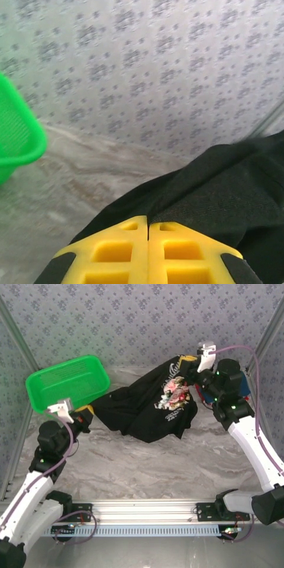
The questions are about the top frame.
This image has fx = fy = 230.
(1) Which is farther from the spot the photo was taken from, pixel [37, 209] or pixel [171, 66]? Tell me briefly.
Solution: Probably pixel [171, 66].
(2) I need to know: is pixel [41, 245] over 710 mm from the camera?
Solution: no
(3) Is distance camera to pixel [55, 163] smaller than 600 mm?
Solution: yes
(4) What depth would a depth sensor at the camera report for pixel [218, 12] (millimeters)? Roughly is fine. Tell me briefly.
Solution: 548 mm from the camera.
(5) camera to pixel [20, 250] distance pls
Answer in millimeters. Roughly is fine. Tell me briefly.
Solution: Pixel [20, 250] sits about 322 mm away.
(6) From where this photo was taken, how far away is pixel [64, 109] (millimeters)? Roughly is fine. Tell me briefly.
Solution: 586 mm.
(7) Please give distance of pixel [218, 12] from pixel [171, 66]. Answer in millimeters. Roughly is fine. Tell me briefly.
Solution: Looks like 162 mm.
(8) What's the distance between pixel [20, 250] and pixel [37, 209] (millimeters)? Roughly is fine. Tell me briefly.
Solution: Best guess: 73 mm.
